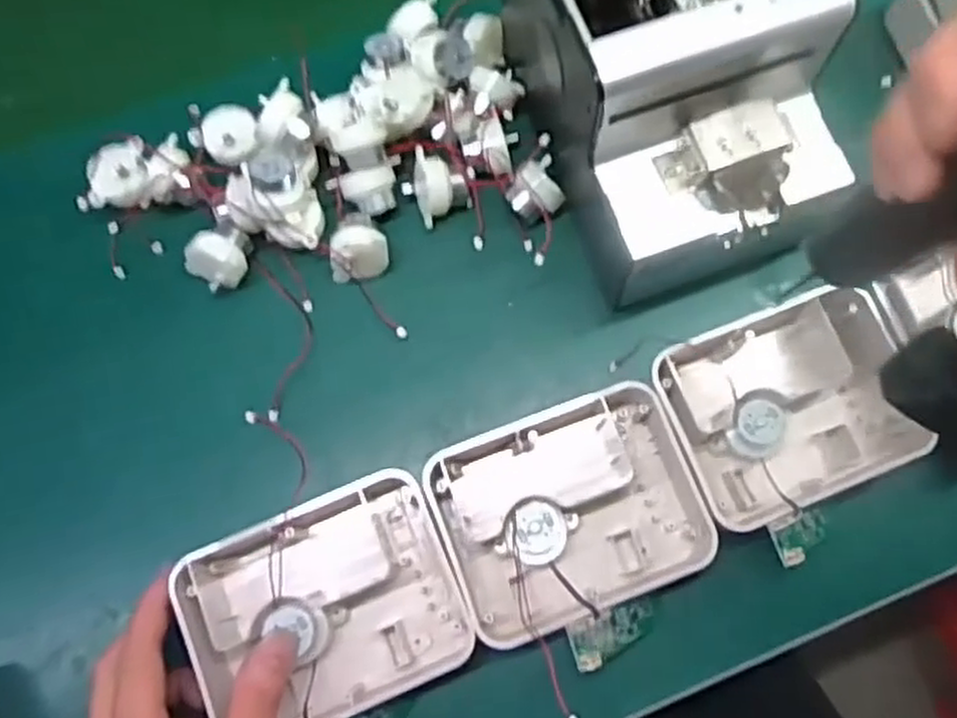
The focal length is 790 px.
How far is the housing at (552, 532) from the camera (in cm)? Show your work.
Endpoints: (450, 559), (690, 466)
True size ≈ 13.1 cm
Apparent size = √((690 - 450)² + (559 - 466)²) = 257 px
Distance from the camera = focal length · true size / apparent size = 790 · 13.1 / 257 = 40.3 cm
